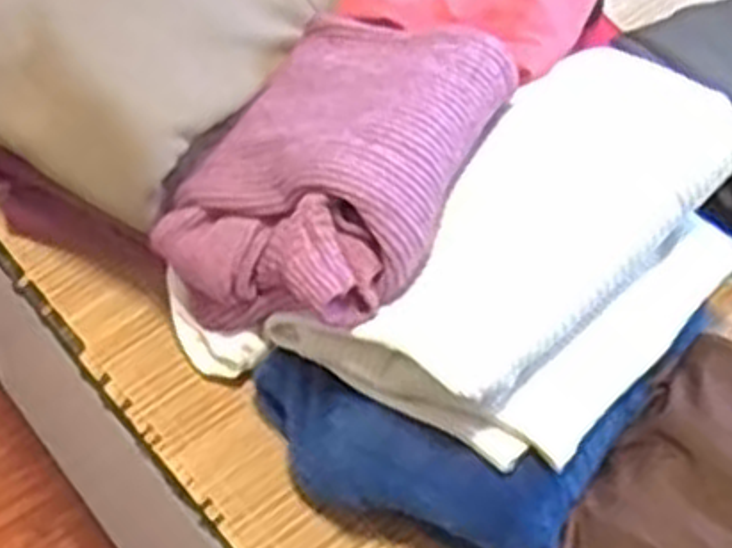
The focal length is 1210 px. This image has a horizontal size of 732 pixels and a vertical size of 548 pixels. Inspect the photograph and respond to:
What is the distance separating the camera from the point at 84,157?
771 mm

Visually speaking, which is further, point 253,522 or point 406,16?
point 406,16

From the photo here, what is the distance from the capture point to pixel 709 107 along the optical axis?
2.465 ft

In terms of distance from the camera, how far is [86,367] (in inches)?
31.93

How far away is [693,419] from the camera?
2.373 ft

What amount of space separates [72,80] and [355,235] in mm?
212

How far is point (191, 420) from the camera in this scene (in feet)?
2.611

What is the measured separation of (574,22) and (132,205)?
13.14 inches

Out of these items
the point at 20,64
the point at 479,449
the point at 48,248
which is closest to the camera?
the point at 479,449

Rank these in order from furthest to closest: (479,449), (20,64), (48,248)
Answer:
(48,248)
(20,64)
(479,449)

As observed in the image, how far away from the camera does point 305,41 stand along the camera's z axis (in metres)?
0.819

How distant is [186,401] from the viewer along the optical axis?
805 mm

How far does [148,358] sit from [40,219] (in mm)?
145

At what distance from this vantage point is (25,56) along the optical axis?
30.35 inches

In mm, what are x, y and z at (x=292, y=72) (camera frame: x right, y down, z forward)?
(-50, -135, 807)

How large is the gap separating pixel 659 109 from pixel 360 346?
0.227 m

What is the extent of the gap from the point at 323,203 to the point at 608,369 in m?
0.201

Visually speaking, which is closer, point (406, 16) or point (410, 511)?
point (410, 511)

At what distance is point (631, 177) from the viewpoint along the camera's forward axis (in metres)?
0.720

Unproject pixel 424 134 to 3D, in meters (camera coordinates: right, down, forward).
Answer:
(0.032, -0.080, 0.703)

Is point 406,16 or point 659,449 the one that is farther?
point 406,16

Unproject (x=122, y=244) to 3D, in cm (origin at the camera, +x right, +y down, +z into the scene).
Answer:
(-17.8, -2.2, 86.3)

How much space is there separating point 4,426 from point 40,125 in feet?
1.803
